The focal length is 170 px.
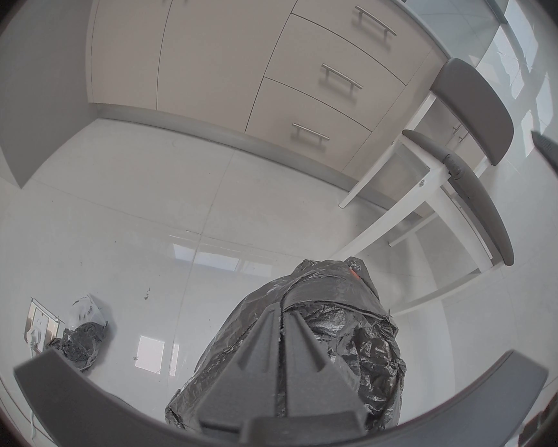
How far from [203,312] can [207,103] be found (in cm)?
65.0

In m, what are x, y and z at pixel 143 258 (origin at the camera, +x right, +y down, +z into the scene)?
(-0.317, 0.083, 0.320)

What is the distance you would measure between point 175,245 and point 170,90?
547 mm

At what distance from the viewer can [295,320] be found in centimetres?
7.1

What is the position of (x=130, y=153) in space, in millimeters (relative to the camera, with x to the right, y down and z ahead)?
(-548, -255, 455)

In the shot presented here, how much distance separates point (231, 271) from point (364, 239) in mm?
331

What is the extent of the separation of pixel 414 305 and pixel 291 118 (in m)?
0.773

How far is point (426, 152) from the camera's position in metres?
0.255

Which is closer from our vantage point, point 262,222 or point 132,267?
point 132,267

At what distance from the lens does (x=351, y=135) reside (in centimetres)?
57.7

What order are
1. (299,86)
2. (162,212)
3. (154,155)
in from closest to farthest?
(162,212)
(299,86)
(154,155)

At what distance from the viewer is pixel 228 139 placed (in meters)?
0.656

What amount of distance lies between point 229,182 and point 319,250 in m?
0.388

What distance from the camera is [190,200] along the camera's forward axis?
1.516ft

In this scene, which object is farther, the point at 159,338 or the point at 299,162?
the point at 299,162

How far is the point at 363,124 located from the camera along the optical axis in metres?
0.534

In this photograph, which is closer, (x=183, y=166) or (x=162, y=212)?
(x=162, y=212)

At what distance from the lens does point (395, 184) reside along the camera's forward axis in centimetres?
73.1

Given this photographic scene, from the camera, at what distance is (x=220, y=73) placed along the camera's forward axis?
40.8 centimetres

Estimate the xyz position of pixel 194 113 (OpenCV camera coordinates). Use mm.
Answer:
(-316, -410, 513)

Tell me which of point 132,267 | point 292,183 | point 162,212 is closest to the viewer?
point 132,267

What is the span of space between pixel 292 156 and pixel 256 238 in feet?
1.409

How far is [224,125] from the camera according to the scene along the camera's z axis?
56.0cm
